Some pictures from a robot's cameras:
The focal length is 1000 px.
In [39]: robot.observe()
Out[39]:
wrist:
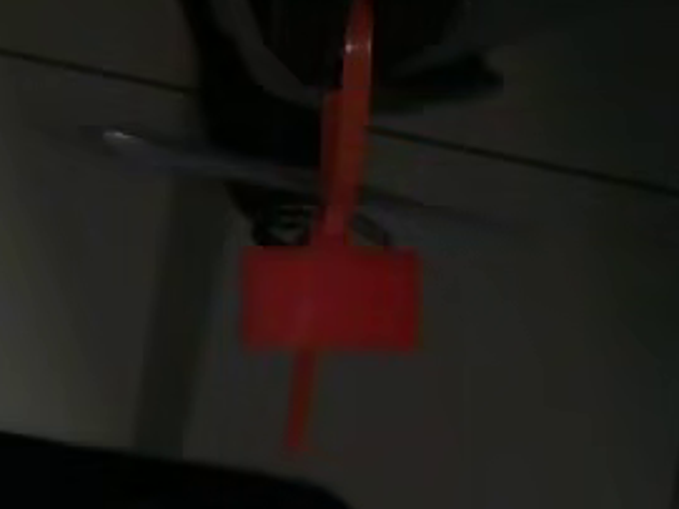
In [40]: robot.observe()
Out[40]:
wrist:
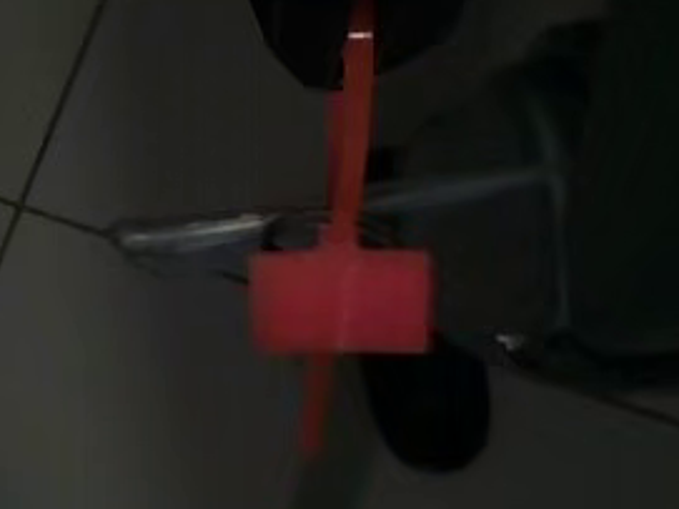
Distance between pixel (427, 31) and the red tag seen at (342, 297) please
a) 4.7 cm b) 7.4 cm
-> a
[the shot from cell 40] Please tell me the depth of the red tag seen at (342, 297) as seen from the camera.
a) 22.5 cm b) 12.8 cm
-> b
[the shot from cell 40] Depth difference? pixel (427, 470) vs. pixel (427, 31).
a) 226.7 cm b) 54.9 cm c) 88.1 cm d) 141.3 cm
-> b
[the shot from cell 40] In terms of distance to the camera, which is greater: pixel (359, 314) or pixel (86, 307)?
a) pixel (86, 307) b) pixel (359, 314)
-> a
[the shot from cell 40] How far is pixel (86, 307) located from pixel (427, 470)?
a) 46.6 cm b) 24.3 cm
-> b
